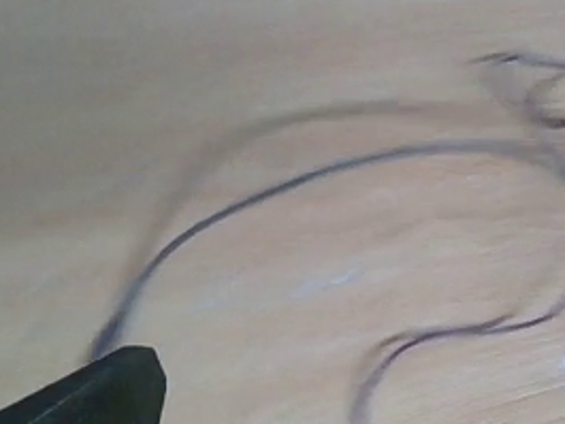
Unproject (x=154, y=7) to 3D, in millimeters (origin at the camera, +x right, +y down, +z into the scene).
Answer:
(-45, -74, 319)

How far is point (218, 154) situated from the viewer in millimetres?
314

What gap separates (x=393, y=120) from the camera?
0.335m

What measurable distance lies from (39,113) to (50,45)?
2.5 centimetres

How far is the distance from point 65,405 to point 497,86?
0.276 meters

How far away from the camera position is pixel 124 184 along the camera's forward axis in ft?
0.994

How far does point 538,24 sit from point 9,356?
0.828 feet

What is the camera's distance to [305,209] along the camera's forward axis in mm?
317

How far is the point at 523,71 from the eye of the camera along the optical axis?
356 mm

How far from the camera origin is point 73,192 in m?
0.298

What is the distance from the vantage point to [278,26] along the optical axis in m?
0.331

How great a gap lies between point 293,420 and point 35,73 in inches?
5.91

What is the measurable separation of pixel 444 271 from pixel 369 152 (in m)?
0.055

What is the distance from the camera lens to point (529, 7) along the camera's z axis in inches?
14.29

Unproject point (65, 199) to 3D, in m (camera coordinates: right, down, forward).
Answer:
(-0.072, -0.004, 0.297)

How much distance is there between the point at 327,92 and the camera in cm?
33.0

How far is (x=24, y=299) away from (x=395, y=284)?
132 millimetres

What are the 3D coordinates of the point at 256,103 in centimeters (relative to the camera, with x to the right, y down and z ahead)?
(-0.9, -4.0, 32.2)
